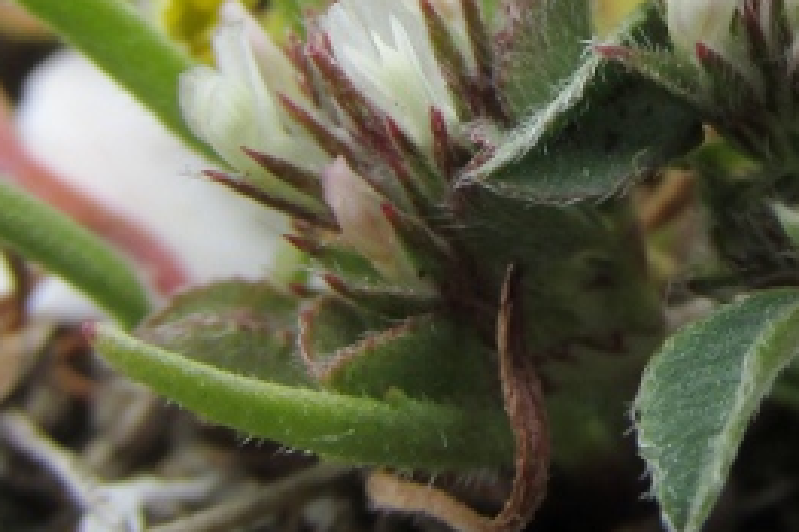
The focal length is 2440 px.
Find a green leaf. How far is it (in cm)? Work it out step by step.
Location: (320, 414)
Edge pixels: (95, 348), (508, 457)
Size in pixels = √((508 − 95)² + (457 − 348)²) = 427 px
Actual size ≈ 1.1 cm
Depth = focal length × actual size / size in pixels = 2440 × 1.1 / 427 = 6.3 cm
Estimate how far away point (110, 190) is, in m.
0.083
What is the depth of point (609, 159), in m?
0.065
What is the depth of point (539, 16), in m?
0.067
